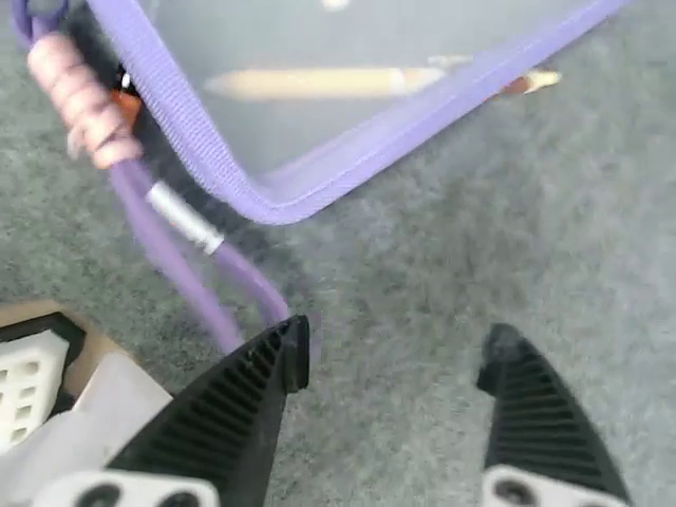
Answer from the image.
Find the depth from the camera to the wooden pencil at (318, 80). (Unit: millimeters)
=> around 184 millimeters
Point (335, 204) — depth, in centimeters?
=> around 20.1 centimeters
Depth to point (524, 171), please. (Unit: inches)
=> around 8.8 inches
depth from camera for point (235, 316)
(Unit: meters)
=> around 0.200 meters
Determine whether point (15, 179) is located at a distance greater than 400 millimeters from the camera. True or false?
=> false
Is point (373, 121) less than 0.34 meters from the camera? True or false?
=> true
